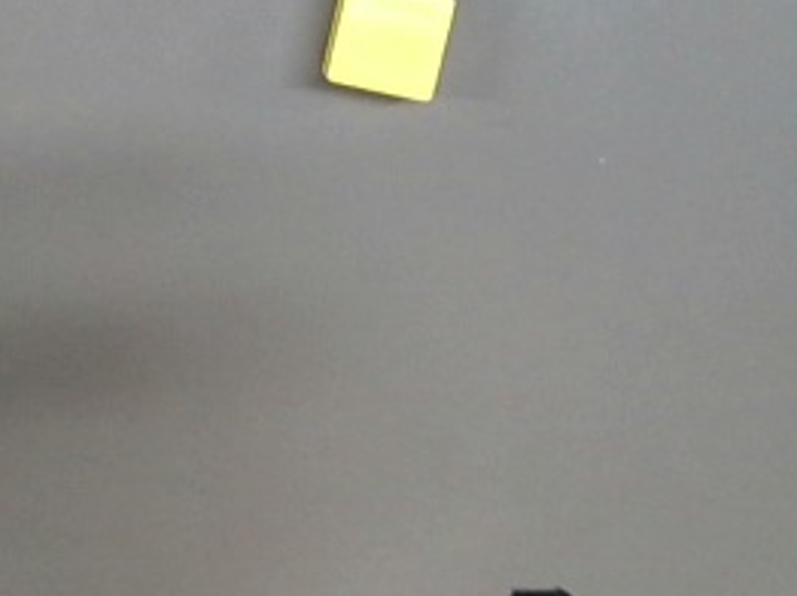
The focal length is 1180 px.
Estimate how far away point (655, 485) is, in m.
0.622
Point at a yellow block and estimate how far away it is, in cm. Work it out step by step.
Location: (393, 28)
Edges: (332, 26), (445, 50)
Size in pixels = √((445 - 332)² + (50 - 26)²) = 116 px
True size ≈ 5.4 cm
Depth = focal length · true size / size in pixels = 1180 · 5.4 / 116 = 54.9 cm
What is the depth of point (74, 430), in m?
0.624
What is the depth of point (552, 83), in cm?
58.7
